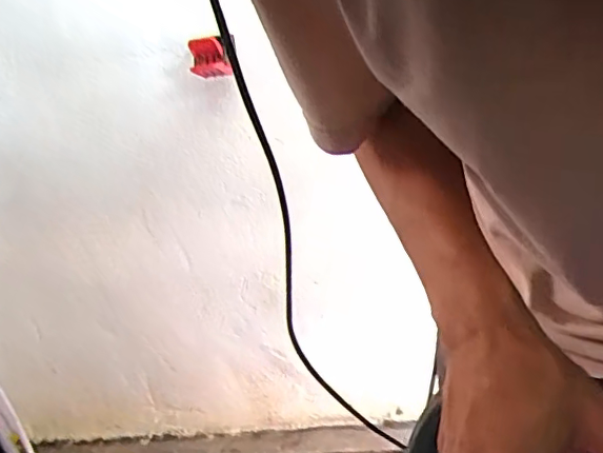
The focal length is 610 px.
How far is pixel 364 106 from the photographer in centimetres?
40.2

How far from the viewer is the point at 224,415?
177.3 cm

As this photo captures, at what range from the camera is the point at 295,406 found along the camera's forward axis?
1732 mm

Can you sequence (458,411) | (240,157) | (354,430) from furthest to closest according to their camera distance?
(354,430)
(240,157)
(458,411)

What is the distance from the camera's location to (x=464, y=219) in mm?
370

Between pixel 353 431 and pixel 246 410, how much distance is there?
310 mm

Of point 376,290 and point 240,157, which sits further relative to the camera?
point 376,290

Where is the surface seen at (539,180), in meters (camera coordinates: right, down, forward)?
(0.120, -0.023, 0.303)

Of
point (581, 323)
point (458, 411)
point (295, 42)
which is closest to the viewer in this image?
point (458, 411)

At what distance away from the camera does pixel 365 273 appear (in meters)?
1.723

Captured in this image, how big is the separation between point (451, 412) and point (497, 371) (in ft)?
0.124

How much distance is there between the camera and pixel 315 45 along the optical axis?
0.371 meters

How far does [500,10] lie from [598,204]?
4.60 inches

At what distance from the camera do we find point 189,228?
1640 millimetres

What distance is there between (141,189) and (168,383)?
1.924ft

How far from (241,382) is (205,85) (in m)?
0.829

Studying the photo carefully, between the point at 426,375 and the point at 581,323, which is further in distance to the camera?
the point at 426,375

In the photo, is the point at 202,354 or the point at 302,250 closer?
the point at 302,250

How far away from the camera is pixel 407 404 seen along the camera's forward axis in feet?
5.539

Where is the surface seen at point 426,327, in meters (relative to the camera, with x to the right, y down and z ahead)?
(0.364, 0.293, 1.761)

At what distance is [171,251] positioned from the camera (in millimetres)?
1678

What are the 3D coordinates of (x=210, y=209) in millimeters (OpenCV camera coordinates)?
(-236, -45, 1615)

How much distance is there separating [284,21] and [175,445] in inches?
63.76
